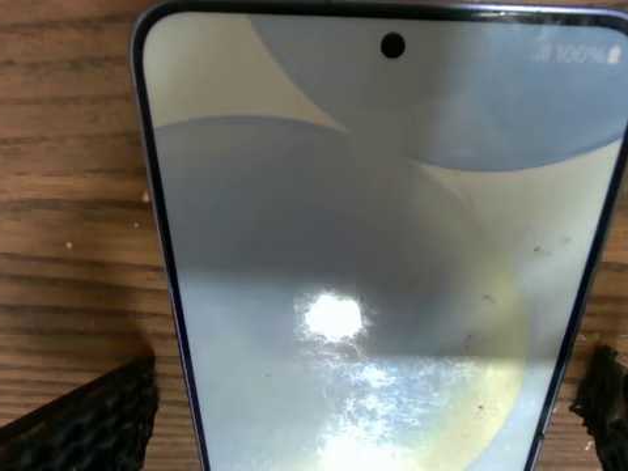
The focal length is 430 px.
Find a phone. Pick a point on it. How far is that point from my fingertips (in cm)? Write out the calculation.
Where the fingertips would meet: at (352, 387), depth ≈ 9.5 cm
Phone: at (389, 143), depth ≈ 7.0 cm
Ahead = object depth - fingertip depth = 7.0 - 9.5 = -2.5 cm
Right of the fingertips ≈ 0.6 cm
Down from the fingertips ≈ -4.9 cm
Distance = √(ahead² + right² + down²) = √((-2.5)² + 0.6² + (-4.9)²) = 5.5 cm
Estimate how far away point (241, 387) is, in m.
0.094
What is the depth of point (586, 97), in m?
0.068
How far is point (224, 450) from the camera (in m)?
0.102
